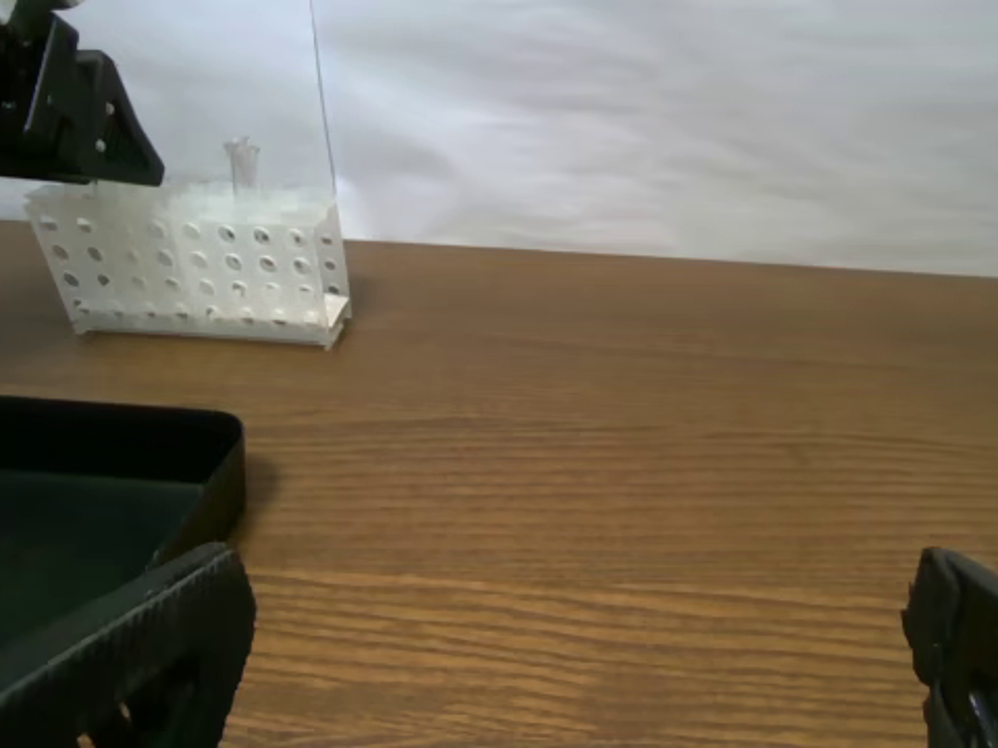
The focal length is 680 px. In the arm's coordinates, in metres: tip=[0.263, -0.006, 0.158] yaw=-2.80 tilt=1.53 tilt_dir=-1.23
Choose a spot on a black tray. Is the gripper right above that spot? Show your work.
Black tray: pixel (69, 489)
Where the gripper would land: below the image
Offset right in the image ≈ -0.248 m
Offset up in the image ≈ 0.188 m
Image right, in the arm's axes = (cos(yaw), sin(yaw)) = (cos(-2.80), sin(-2.80)) = (-0.942, -0.335)
Image up, in the arm's axes = (-sin(yaw), cos(yaw)) = (0.335, -0.942)
Move = offset right · image right + offset up · image up = -0.248 · (-0.942, -0.335) + 0.188 · (0.335, -0.942) = (0.297, -0.094) m
New position = tip + move = (0.263, -0.006) + (0.297, -0.094) = (0.560, -0.100) m
Length of the move = √(0.297² + (-0.094)²) = 0.312 m
Lined up (within 0.02 m)? 0.312 ≥ 0.02, so no
